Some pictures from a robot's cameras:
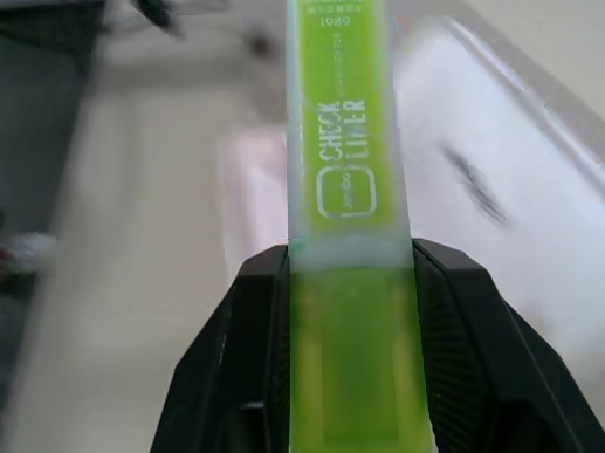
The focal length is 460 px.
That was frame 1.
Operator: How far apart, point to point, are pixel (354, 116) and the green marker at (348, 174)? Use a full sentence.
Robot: The Euclidean distance from pixel (354, 116) to the green marker at (348, 174) measures 14 millimeters.
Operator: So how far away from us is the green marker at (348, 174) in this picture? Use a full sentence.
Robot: The green marker at (348, 174) has a depth from the camera of 95 millimeters.
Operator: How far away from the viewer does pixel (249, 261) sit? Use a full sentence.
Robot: The camera depth at pixel (249, 261) is 88 millimeters.
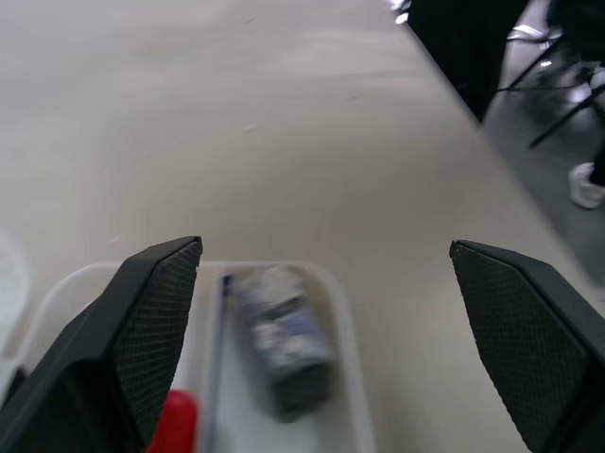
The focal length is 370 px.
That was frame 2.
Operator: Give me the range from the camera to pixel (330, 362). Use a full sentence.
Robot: Pixel (330, 362) appears at a camera distance of 122 millimeters.
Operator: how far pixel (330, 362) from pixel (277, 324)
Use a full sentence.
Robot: distance from pixel (330, 362) to pixel (277, 324) is roughly 22 millimeters
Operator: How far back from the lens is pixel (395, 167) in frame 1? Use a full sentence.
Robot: Pixel (395, 167) in frame 1 sits 96 millimeters from the camera.
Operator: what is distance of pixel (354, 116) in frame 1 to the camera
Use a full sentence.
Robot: Pixel (354, 116) in frame 1 has a depth from the camera of 100 millimeters.
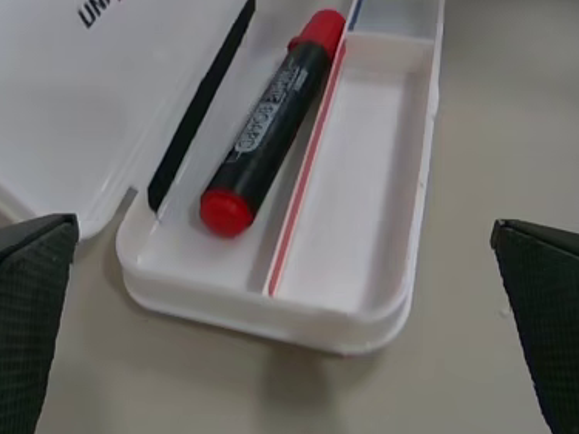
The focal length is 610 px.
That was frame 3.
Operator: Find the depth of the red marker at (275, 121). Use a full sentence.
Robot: The distance between the lens and the red marker at (275, 121) is 216 millimeters.
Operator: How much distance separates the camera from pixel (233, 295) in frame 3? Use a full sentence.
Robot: In camera coordinates, pixel (233, 295) in frame 3 has a depth of 165 millimeters.
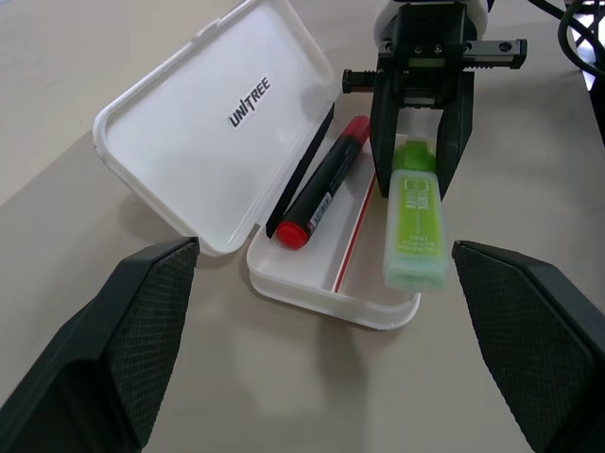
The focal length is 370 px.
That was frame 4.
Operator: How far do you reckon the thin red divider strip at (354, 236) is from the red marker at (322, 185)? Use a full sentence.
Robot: The Euclidean distance from the thin red divider strip at (354, 236) to the red marker at (322, 185) measures 36 millimeters.
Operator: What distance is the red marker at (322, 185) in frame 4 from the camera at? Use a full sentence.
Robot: The camera depth at the red marker at (322, 185) in frame 4 is 221 millimeters.
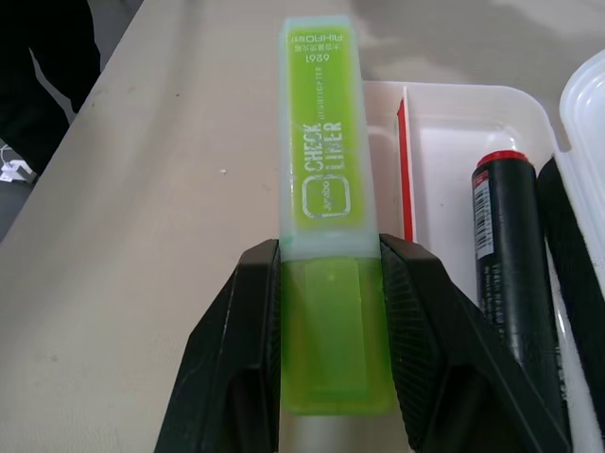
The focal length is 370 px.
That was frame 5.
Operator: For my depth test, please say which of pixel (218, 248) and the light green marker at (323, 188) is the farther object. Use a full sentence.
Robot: Looking at pixel (218, 248) and the light green marker at (323, 188), the one further back is pixel (218, 248).
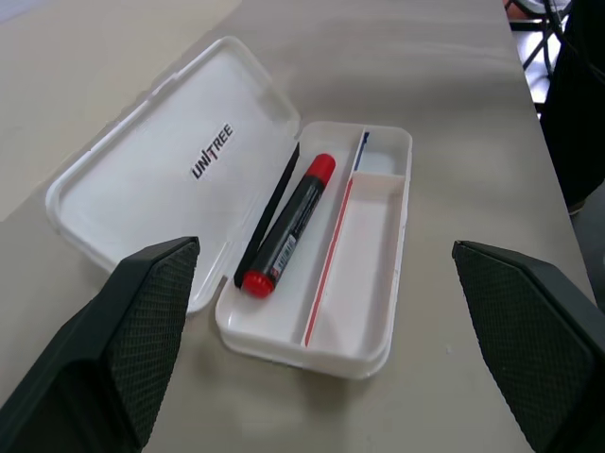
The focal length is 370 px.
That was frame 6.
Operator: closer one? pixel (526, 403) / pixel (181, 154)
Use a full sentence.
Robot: In this photo, of pixel (526, 403) and pixel (181, 154), the one closer to the camera is pixel (526, 403).
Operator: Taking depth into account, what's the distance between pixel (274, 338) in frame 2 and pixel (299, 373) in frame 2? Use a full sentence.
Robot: The actual distance between pixel (274, 338) in frame 2 and pixel (299, 373) in frame 2 is close to 13 millimeters.
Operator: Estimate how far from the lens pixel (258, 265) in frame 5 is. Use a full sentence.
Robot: The estimated depth of pixel (258, 265) in frame 5 from the camera is 80 millimeters.
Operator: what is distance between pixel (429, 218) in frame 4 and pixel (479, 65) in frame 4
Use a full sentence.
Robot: The straight-line distance between pixel (429, 218) in frame 4 and pixel (479, 65) in frame 4 is 102 millimeters.
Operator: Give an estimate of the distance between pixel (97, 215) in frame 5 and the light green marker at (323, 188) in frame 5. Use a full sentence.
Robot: A string stretched from pixel (97, 215) in frame 5 to the light green marker at (323, 188) in frame 5 would measure 100 millimeters.
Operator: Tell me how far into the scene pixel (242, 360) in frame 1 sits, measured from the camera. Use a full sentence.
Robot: Looking through the camera, pixel (242, 360) in frame 1 is about 63 millimeters away.
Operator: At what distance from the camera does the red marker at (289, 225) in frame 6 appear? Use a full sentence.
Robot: The photo places the red marker at (289, 225) in frame 6 at a depth of 223 millimeters.
